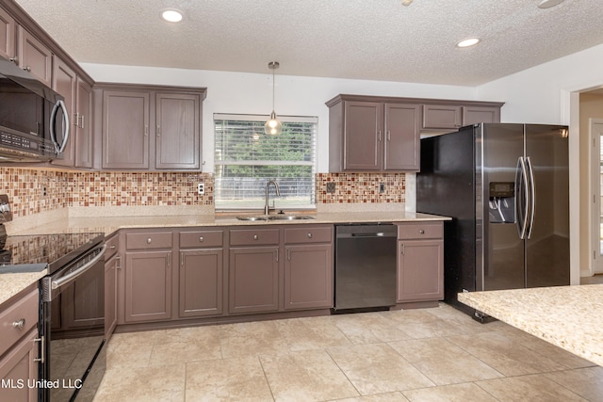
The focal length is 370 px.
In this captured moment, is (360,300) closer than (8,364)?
No

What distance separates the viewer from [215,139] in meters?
3.83

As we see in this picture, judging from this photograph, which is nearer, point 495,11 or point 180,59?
point 495,11

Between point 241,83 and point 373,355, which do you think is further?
point 241,83

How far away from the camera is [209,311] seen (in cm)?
313

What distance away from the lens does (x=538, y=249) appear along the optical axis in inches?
130

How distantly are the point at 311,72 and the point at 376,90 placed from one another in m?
0.84

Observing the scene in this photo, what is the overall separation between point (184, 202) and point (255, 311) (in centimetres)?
134

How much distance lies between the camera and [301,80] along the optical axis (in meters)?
4.01

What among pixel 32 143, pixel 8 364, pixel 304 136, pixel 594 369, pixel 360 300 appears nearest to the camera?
pixel 8 364

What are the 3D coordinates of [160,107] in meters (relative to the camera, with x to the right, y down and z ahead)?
(-1.28, -0.85, 3.33)

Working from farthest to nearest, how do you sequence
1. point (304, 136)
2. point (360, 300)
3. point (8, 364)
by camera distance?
point (304, 136)
point (360, 300)
point (8, 364)

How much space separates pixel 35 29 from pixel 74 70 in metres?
0.68

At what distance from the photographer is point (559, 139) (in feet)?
11.0

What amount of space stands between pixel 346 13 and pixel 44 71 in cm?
201

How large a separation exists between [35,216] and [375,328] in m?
2.89

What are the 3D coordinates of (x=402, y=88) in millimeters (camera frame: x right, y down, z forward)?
(1183, -1320, 4266)

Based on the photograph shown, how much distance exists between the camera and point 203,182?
3764 mm

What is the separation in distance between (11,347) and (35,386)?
27 cm

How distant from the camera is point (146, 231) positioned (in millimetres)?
2994

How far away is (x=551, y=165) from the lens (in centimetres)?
333

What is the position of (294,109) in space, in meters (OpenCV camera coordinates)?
(-0.08, -1.00, 3.99)

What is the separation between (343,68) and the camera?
3736 mm
